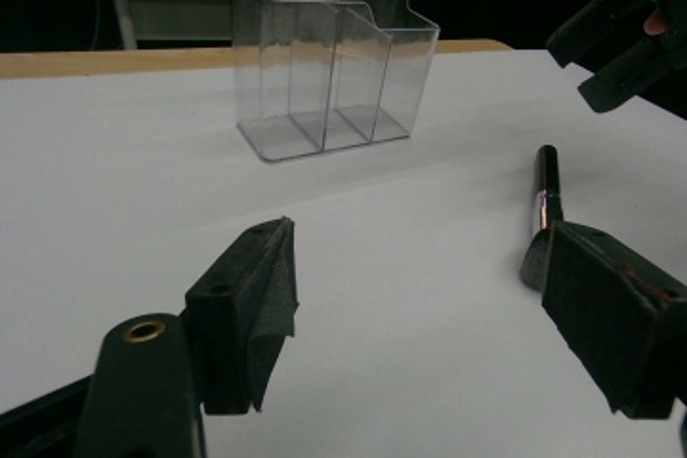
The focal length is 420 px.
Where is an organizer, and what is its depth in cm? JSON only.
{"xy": [331, 88], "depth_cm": 25.9}
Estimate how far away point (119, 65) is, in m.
0.377
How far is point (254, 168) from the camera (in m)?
0.268
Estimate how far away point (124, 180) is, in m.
0.236
